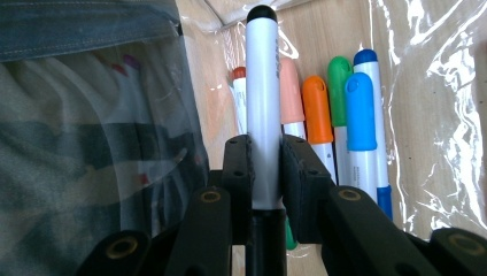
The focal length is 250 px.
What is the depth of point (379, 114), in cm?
15.7
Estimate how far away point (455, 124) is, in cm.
16.1
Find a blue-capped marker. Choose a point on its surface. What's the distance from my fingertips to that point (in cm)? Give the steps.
Where the fingertips would meet: at (262, 152), depth ≈ 11.2 cm
Blue-capped marker: at (358, 90), depth ≈ 15.1 cm
Ahead = object depth - fingertip depth = 15.1 - 11.2 = 3.9 cm
Right of the fingertips ≈ 6.1 cm
Down from the fingertips ≈ -3.5 cm
Distance = √(ahead² + right² + down²) = √(3.9² + 6.1² + (-3.5)²) = 8.0 cm
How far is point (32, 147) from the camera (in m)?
0.192
